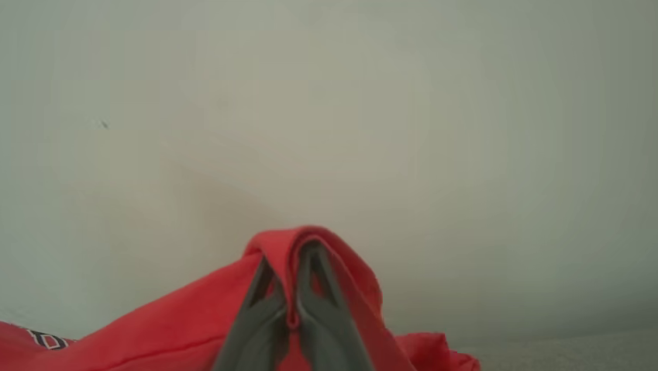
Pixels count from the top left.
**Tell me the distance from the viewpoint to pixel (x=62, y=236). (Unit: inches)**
16.9

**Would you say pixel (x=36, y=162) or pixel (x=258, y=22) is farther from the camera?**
pixel (x=36, y=162)

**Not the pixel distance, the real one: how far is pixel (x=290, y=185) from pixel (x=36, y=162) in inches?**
10.8

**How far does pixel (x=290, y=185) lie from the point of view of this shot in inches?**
14.6

